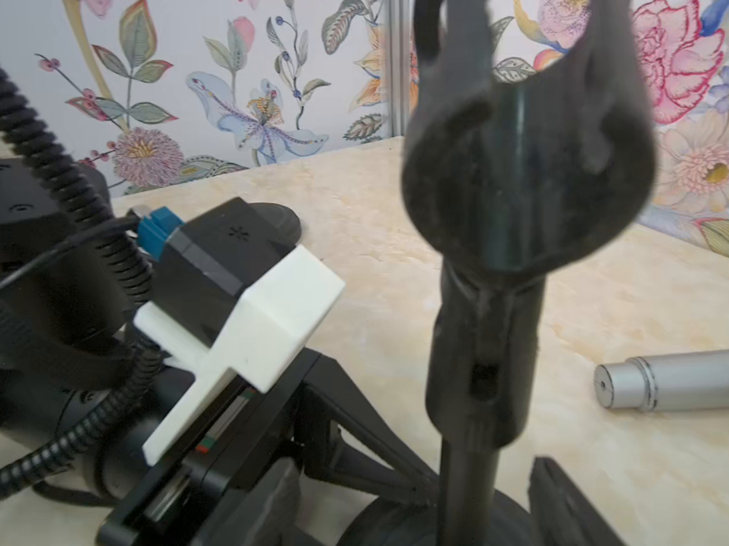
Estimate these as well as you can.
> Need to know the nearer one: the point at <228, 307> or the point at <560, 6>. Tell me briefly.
Closer: the point at <228, 307>
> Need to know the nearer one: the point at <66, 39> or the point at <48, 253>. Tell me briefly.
Closer: the point at <48, 253>
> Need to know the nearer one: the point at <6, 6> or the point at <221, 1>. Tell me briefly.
Closer: the point at <6, 6>
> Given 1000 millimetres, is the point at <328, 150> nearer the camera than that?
yes
